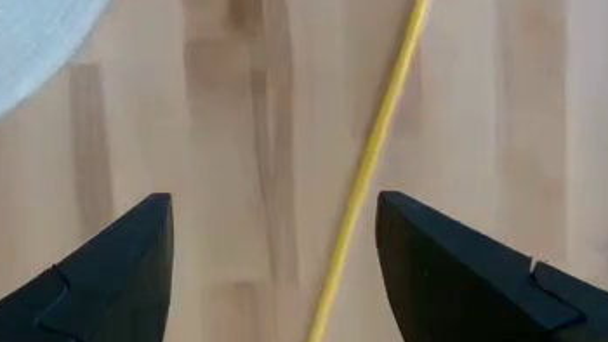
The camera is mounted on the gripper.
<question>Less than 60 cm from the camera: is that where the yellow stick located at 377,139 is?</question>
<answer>Yes</answer>
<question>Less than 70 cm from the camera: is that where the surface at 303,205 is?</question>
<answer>Yes</answer>
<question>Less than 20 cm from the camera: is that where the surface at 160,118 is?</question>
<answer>No</answer>
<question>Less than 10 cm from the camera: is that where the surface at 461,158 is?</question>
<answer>No</answer>
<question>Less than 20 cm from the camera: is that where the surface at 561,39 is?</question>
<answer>No</answer>
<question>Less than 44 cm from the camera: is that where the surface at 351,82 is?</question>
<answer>Yes</answer>
